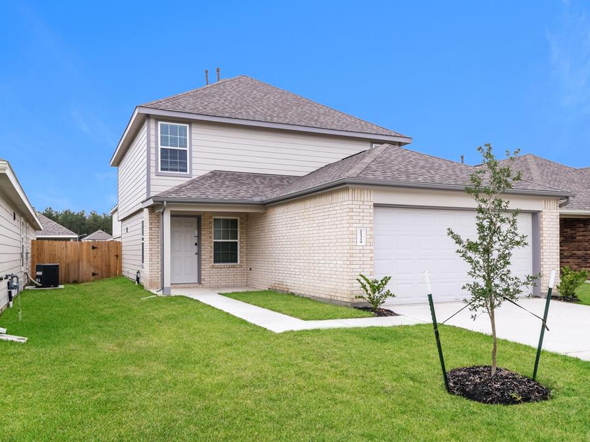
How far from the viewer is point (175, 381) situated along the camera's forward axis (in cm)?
504

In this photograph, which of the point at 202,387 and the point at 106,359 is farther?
the point at 106,359

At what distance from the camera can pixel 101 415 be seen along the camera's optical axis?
161 inches

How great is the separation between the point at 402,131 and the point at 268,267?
8.89 metres

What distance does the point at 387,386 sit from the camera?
4803 millimetres

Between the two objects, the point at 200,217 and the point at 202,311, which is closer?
the point at 202,311

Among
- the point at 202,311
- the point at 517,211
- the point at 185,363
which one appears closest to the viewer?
the point at 517,211

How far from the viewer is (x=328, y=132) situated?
1683cm

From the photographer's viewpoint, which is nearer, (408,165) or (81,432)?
(81,432)

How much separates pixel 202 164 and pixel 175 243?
8.90 feet

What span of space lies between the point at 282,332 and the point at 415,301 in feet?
15.7

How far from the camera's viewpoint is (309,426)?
3.85 meters

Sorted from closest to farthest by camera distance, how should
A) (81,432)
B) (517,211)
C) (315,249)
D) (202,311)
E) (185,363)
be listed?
(81,432), (517,211), (185,363), (202,311), (315,249)

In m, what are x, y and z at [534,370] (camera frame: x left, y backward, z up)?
(-2.51, -4.92, -1.57)

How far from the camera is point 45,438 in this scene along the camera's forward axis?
143 inches

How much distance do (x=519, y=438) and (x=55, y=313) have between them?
9619mm

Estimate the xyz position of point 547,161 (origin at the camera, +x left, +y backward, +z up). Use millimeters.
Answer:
(-11885, -22131, 2825)

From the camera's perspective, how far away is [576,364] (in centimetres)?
561

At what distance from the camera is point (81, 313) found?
33.6ft

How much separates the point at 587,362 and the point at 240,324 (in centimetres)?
514

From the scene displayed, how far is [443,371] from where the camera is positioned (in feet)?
15.7

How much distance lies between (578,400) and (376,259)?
6.26 meters

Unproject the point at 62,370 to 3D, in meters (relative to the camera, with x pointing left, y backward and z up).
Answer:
(2.74, -5.53, -1.76)
